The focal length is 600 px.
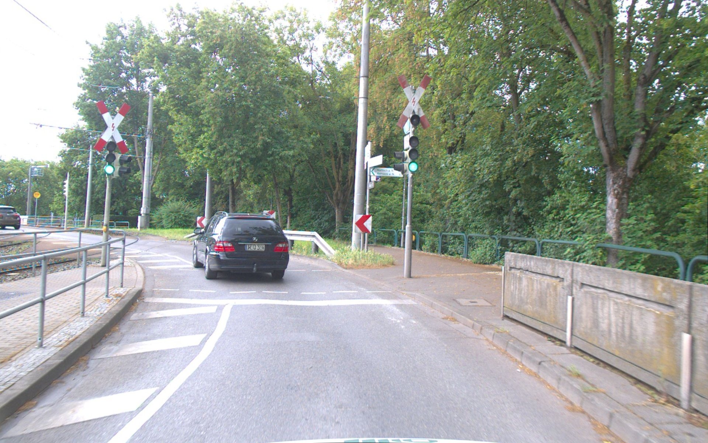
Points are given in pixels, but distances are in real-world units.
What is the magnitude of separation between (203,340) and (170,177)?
178 ft

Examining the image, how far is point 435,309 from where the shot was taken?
993 cm

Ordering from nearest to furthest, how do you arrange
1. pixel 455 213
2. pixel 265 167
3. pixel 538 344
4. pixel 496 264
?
pixel 538 344, pixel 496 264, pixel 455 213, pixel 265 167

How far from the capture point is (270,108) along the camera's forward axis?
27880 millimetres

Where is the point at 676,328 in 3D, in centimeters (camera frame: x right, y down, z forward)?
(245, 81, 460)

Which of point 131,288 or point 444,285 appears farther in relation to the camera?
point 444,285

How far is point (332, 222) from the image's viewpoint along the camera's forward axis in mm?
42304

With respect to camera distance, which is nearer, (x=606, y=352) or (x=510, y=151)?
(x=606, y=352)

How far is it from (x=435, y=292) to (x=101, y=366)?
6.66 metres

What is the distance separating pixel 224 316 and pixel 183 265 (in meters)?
8.26

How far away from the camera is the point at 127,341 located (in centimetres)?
719

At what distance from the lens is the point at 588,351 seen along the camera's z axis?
244 inches

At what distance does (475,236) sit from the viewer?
2227 centimetres

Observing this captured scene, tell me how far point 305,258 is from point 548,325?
41.1 ft

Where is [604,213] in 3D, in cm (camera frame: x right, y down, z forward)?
(495, -8, 1206)

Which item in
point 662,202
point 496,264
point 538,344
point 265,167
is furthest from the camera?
point 265,167

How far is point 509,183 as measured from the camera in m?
16.4

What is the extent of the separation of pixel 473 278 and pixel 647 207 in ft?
12.9

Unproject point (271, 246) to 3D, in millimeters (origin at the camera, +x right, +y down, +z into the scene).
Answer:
(-1890, 586, 12708)

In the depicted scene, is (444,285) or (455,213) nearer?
(444,285)

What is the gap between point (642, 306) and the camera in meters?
5.12

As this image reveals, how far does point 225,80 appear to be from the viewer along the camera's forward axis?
27.6m

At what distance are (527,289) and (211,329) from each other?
167 inches
